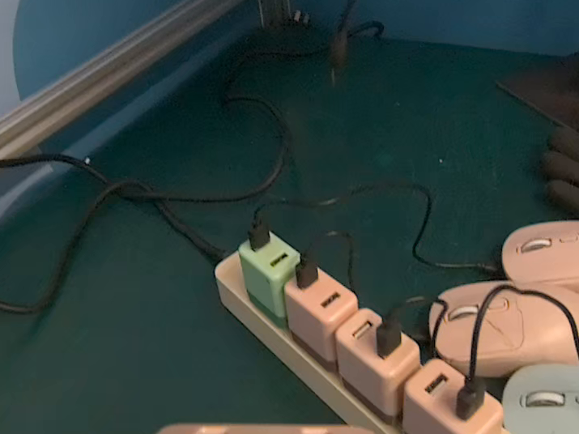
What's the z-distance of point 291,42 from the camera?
~70.9 cm
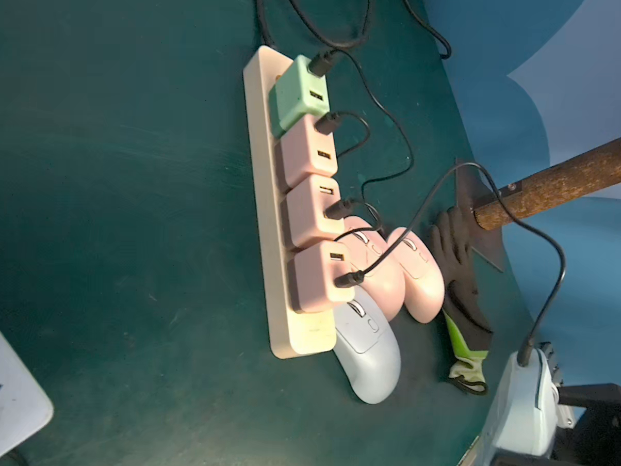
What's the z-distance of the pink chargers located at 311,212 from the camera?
~23.8 cm
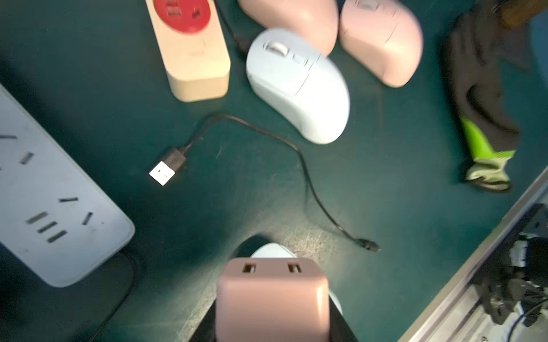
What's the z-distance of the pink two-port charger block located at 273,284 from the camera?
~6.7 cm
